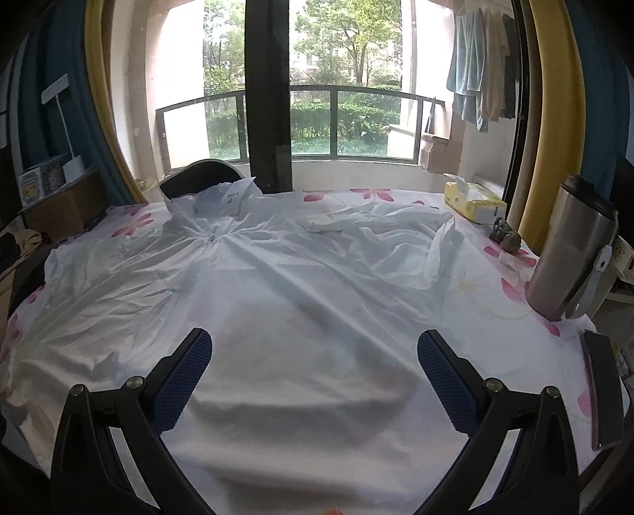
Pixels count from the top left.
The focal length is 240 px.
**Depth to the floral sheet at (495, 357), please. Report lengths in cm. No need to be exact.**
Around 17 centimetres.

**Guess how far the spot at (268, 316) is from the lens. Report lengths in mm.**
Around 237 millimetres.

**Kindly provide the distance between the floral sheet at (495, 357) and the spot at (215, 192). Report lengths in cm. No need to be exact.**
Around 53 centimetres.

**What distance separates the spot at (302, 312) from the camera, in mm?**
Around 240 millimetres.

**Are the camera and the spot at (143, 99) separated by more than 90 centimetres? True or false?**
True.

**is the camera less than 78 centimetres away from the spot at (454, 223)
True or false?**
True.

